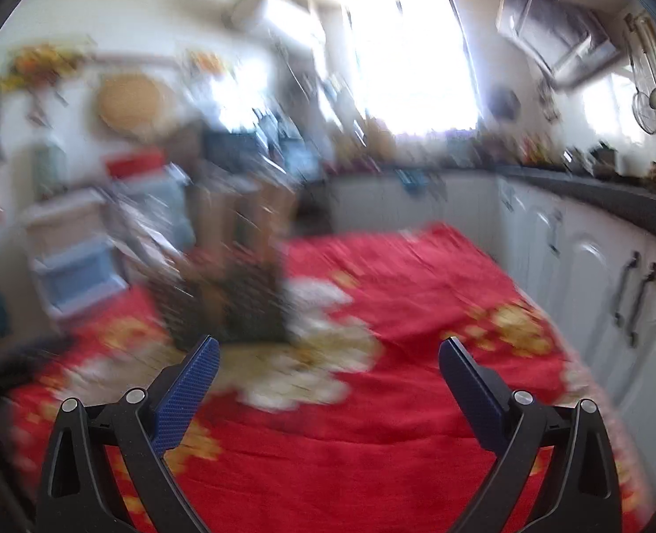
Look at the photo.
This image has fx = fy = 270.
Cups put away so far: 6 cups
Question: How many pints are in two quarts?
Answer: Four pints

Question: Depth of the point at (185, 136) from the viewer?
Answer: 105.5 centimeters.

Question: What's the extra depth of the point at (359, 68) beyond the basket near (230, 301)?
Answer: 188.1 centimeters.

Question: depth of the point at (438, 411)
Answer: 18.6 centimeters.

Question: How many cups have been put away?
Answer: 6 cups

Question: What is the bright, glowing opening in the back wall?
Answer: A window

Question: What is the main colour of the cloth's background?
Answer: Red

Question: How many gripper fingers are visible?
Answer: Two

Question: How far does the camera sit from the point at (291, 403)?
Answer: 22.2 centimeters.

